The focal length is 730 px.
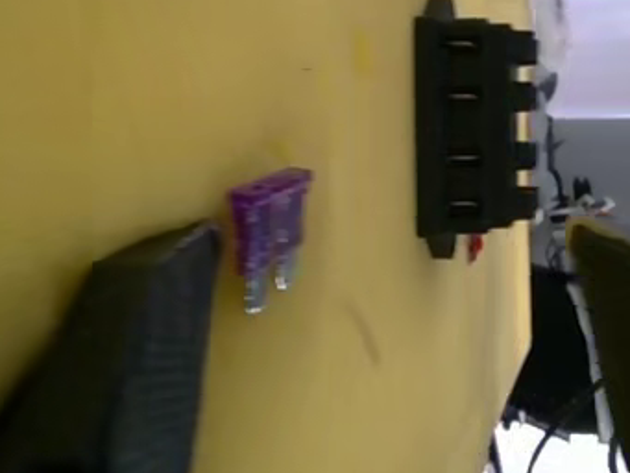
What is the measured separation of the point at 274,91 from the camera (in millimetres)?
128

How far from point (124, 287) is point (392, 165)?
0.15 m

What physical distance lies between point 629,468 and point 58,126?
0.07 m

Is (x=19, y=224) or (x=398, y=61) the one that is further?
(x=398, y=61)

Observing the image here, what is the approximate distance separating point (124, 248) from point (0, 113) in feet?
0.07

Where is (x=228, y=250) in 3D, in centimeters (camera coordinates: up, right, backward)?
(-0.2, -1.3, -10.5)

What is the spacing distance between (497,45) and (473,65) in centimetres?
1.0

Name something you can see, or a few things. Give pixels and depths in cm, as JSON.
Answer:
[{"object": "greyish-purple fuse", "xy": [268, 228], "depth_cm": 11.0}]

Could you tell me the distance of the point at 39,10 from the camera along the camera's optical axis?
2.94 inches

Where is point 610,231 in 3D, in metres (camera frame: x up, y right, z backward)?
(0.001, 0.036, -0.088)

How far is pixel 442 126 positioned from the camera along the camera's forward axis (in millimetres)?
229

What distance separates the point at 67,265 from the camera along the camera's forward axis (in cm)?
7.8

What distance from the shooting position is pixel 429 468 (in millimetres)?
256

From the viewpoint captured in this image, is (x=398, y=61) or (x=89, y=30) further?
(x=398, y=61)

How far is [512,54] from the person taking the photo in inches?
8.97

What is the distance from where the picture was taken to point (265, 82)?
0.409ft

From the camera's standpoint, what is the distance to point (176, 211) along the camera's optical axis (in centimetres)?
10.1

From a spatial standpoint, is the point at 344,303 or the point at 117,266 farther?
the point at 344,303
